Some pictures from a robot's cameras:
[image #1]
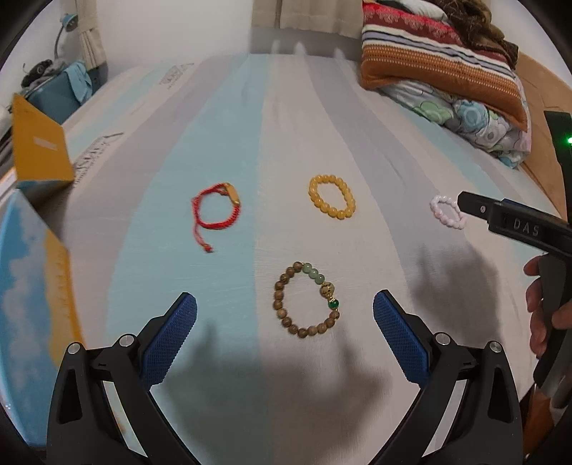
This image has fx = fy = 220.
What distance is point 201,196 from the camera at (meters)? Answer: 0.24 meters
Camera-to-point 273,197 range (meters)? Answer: 0.25 meters
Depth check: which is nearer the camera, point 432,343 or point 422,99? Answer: point 432,343
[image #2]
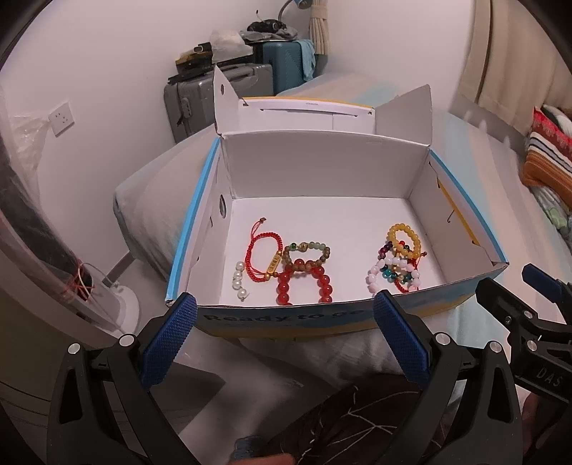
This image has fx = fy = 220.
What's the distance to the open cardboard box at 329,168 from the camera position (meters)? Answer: 0.32 meters
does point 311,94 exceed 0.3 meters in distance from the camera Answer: yes
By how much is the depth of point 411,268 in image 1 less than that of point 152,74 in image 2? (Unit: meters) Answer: 0.37 meters
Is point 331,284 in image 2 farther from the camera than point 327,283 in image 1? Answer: yes
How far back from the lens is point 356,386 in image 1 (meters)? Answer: 0.14 meters
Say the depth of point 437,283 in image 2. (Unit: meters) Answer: 0.26 meters
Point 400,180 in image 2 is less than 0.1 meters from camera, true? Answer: no
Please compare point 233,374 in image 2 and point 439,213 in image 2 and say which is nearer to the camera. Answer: point 439,213 in image 2
